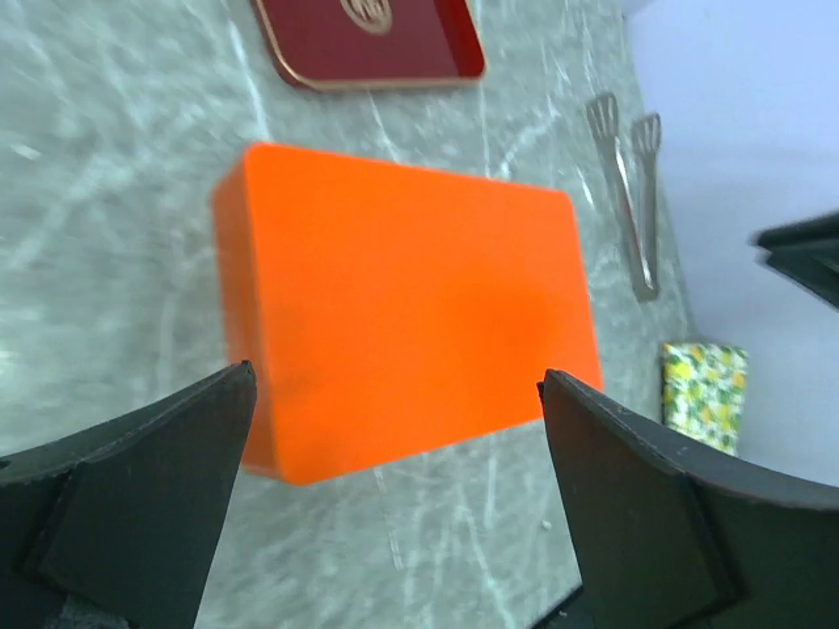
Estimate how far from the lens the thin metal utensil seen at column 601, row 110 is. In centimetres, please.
It's 68.9 centimetres away.
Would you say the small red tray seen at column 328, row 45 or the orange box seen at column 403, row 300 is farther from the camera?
It's the small red tray.
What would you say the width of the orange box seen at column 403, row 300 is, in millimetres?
194 millimetres
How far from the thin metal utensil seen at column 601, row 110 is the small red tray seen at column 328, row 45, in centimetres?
Around 42.4 centimetres, point to point.
